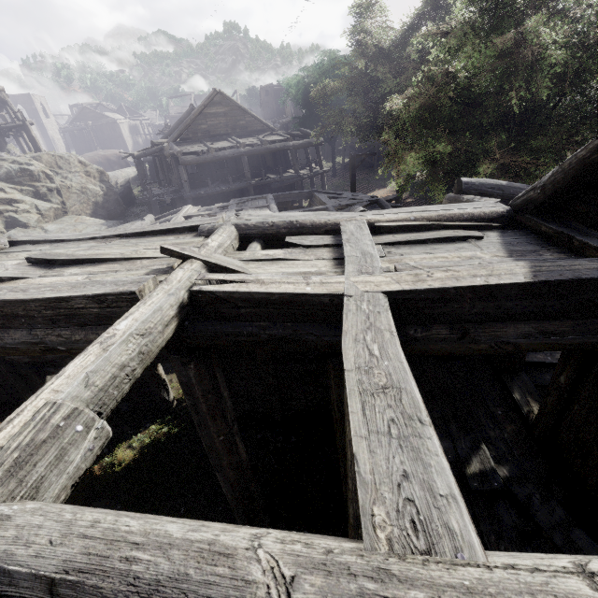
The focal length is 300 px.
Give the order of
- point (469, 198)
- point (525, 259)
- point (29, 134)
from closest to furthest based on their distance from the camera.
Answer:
point (525, 259), point (469, 198), point (29, 134)

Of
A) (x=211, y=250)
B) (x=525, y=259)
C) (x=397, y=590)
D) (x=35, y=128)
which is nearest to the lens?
(x=397, y=590)

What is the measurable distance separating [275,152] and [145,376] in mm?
22724

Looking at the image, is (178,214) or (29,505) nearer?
(29,505)

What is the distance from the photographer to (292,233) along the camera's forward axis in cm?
477

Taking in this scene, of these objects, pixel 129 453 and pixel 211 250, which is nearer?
pixel 211 250

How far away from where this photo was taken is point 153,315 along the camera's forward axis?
270 centimetres

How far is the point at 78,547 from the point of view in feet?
3.60

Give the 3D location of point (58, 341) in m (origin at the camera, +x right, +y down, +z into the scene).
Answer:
(-2.80, 0.50, 3.48)

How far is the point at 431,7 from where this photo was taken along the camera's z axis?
56.2 ft

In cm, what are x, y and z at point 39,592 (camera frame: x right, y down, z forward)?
(-89, 101, 102)

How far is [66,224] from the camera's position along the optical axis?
18328 millimetres

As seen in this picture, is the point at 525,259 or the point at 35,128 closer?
the point at 525,259

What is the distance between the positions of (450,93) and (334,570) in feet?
41.2

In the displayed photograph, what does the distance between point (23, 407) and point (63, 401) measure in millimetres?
222

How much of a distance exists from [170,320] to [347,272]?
5.97 ft

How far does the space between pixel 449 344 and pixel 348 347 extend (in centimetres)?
140

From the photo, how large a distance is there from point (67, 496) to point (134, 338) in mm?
1116

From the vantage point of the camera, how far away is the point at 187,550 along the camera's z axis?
1.04 meters

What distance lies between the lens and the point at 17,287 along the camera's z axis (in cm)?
355

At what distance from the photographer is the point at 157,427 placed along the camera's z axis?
799 cm

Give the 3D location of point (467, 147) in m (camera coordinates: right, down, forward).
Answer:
(5.48, -4.93, 9.71)

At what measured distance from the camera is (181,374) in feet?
11.9
